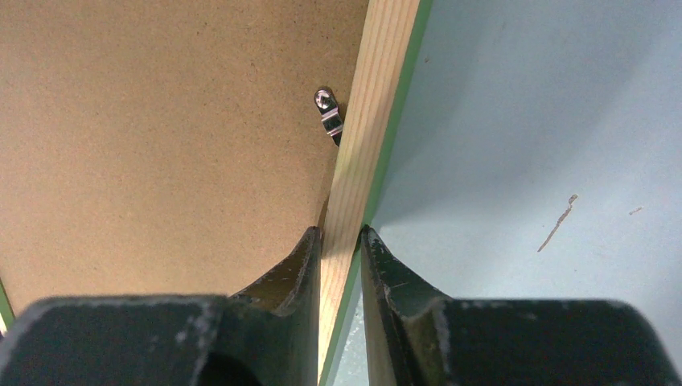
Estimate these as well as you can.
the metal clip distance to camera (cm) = 13.0
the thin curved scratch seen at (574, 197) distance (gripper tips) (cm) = 8.8
